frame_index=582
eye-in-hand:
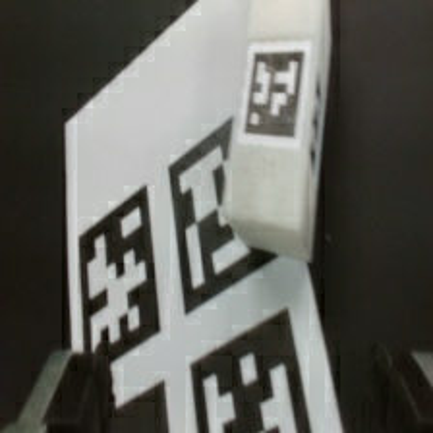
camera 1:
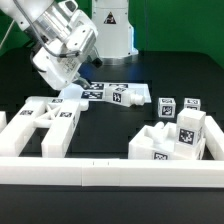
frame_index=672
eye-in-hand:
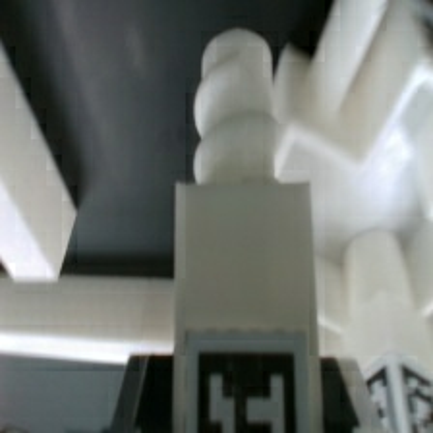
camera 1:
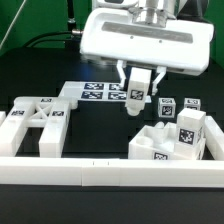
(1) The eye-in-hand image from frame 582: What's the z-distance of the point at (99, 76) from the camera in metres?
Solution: The z-distance from the camera to the point at (99, 76) is 0.200 meters.
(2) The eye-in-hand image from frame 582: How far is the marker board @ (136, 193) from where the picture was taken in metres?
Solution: The depth at the marker board @ (136, 193) is 0.172 meters.
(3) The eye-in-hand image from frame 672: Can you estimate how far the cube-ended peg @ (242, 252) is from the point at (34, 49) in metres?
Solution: The straight-line distance between the point at (34, 49) and the cube-ended peg @ (242, 252) is 0.135 meters.
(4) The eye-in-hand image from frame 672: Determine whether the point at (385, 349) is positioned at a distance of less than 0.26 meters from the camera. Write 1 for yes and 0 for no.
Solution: 1
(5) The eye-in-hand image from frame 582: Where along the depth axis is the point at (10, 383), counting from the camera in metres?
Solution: In camera coordinates, the point at (10, 383) has a depth of 0.186 meters.
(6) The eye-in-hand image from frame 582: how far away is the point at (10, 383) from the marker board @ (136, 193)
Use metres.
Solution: Taking depth into account, the marker board @ (136, 193) and the point at (10, 383) are 0.104 meters apart.
